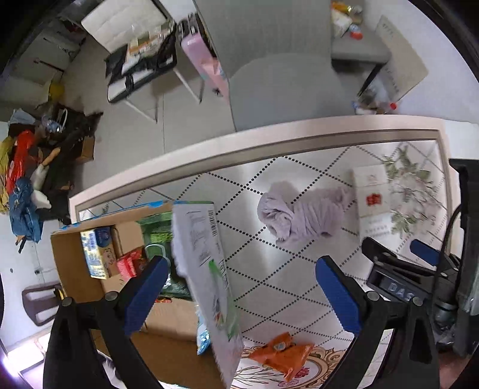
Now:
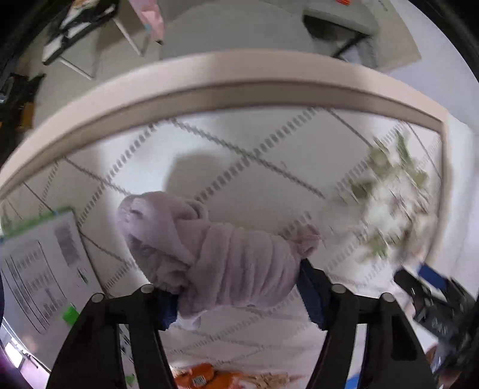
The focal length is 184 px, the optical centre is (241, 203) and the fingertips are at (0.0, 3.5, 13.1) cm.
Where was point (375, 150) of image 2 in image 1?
[386, 163]
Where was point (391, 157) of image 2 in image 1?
[397, 165]
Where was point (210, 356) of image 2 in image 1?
[288, 324]
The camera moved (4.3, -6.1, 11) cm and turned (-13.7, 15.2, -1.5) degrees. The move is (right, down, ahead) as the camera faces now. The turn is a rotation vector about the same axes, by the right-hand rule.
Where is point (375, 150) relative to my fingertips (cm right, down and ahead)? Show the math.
Same point in image 1: (386, 163)
Lens distortion: too large to triangulate
Depth ≈ 11.8 cm
Right of the camera ≈ 11.1 cm
Down from the camera ≈ -4.4 cm
From the fingertips = (right, down, depth) - fingertips = (11.1, -4.4, 11.8) - (0.0, 3.5, 13.1) = (11.1, -7.9, -1.3) cm
Would closing now pinch that exact spot? no
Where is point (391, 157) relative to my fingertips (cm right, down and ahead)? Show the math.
Same point in image 1: (397, 165)
Lens distortion: too large to triangulate
Depth ≈ 12.1 cm
Right of the camera ≈ 13.6 cm
Down from the camera ≈ -4.2 cm
From the fingertips = (right, down, depth) - fingertips = (13.6, -4.2, 12.1) - (0.0, 3.5, 13.1) = (13.6, -7.7, -1.0) cm
Would closing now pinch that exact spot? no
